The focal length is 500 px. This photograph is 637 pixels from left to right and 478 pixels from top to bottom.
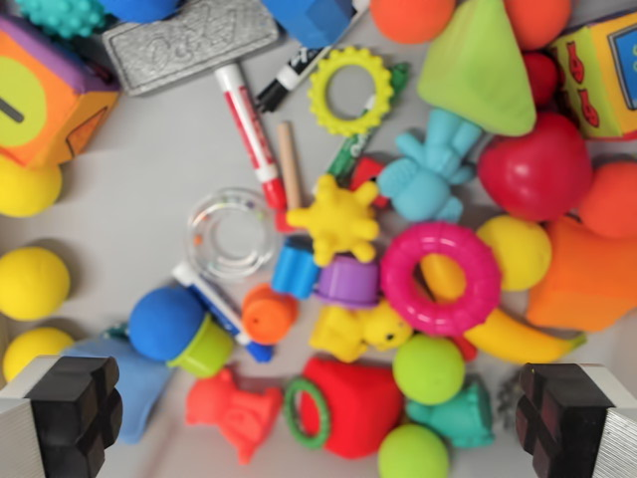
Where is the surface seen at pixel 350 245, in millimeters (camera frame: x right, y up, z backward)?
(20, -4, -397)

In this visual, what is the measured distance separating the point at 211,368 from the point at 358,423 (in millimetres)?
137

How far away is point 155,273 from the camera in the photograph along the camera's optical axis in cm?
46.3

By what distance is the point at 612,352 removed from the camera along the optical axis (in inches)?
18.57

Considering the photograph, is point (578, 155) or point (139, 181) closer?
point (578, 155)

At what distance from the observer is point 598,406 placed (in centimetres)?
9.1

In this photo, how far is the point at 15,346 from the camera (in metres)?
0.437

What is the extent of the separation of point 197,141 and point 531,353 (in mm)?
340

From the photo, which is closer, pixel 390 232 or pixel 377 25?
pixel 377 25

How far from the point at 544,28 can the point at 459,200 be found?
0.136 m

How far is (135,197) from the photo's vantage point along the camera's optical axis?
44.5 cm

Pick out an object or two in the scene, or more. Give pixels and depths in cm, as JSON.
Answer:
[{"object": "bin", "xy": [139, 220], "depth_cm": 45.0}]

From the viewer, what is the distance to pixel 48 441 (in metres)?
0.092

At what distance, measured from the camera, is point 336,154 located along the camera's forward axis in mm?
414

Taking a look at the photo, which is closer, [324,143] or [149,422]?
[324,143]

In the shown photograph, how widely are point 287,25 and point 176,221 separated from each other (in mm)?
195

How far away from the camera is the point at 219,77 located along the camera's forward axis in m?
0.399

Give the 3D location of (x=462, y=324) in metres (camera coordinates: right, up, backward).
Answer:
(0.108, -0.066, -0.401)
